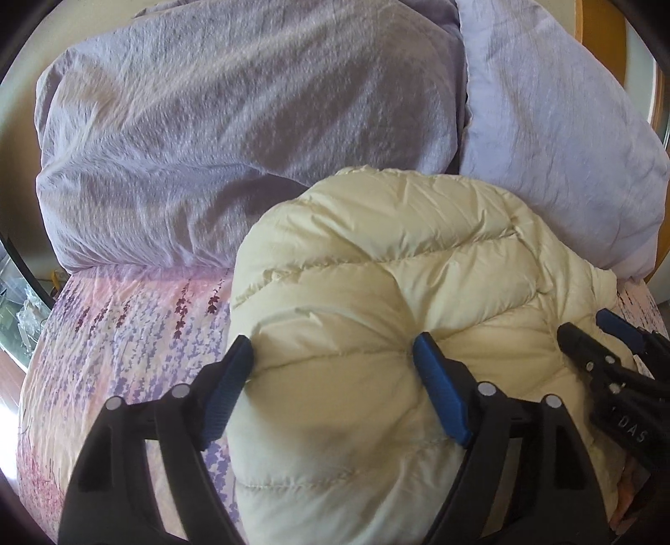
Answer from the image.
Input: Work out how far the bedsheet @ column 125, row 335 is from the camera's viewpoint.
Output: 7.6 inches
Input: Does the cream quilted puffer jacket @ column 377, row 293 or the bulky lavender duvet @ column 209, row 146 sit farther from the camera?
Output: The bulky lavender duvet
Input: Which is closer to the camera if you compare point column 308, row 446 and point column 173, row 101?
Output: Point column 308, row 446
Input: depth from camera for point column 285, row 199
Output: 8.7 inches
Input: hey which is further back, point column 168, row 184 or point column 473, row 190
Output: Point column 168, row 184
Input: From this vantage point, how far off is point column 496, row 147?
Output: 6.8 inches
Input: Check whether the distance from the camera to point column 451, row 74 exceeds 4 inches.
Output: Yes
